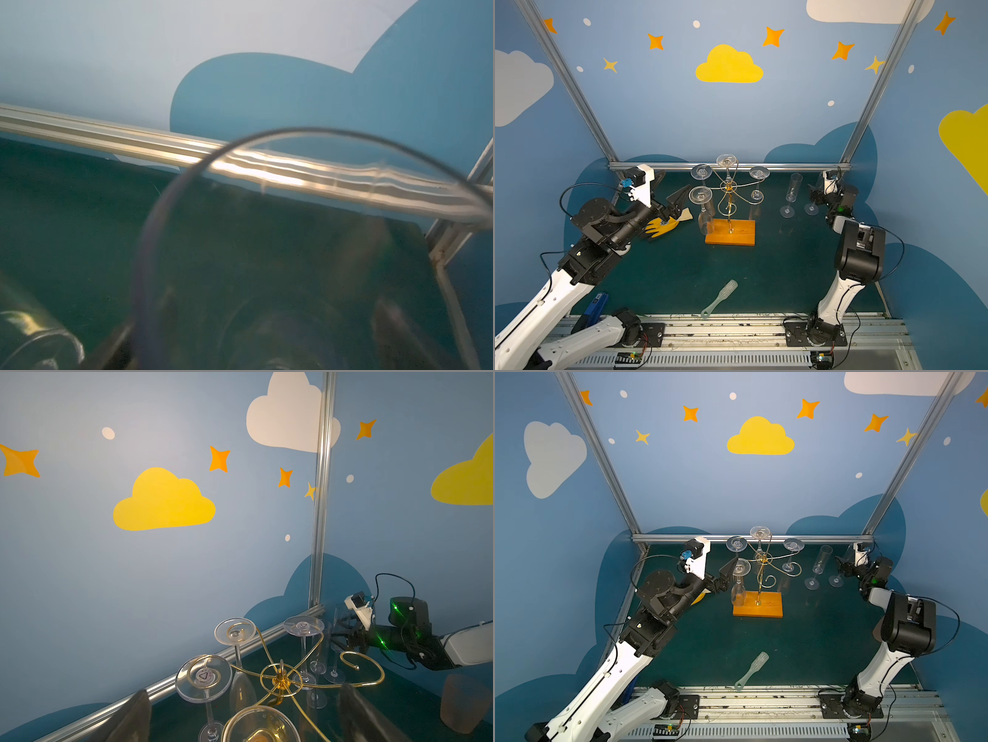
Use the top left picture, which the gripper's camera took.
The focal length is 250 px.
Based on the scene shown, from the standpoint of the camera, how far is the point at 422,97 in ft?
0.784

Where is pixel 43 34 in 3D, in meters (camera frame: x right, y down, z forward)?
(-0.279, -0.192, 0.351)

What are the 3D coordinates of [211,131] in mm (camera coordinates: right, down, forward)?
(-48, -72, 355)

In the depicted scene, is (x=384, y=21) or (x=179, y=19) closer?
(x=384, y=21)

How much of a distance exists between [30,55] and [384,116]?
49.9 cm

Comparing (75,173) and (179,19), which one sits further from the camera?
(75,173)

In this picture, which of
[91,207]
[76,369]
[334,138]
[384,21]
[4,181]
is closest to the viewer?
[76,369]

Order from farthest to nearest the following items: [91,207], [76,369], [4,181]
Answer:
[4,181]
[91,207]
[76,369]

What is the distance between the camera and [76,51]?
0.349 m

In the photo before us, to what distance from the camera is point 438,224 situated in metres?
0.326

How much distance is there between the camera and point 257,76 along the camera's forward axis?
0.283m

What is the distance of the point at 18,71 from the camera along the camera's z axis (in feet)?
1.345

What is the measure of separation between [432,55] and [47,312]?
44.5 cm

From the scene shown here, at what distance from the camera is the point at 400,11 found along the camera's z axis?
0.677ft

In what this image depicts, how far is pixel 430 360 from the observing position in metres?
0.066

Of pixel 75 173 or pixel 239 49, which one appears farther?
pixel 75 173

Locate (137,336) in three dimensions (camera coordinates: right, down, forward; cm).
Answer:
(-3.5, 4.6, 8.6)

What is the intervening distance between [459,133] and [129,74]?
1.335 ft

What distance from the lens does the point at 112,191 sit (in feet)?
1.327

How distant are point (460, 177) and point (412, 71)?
13.6 cm

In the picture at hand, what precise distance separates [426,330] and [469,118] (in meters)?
0.209

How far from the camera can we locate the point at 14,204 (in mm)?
385

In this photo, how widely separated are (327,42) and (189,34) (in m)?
0.153
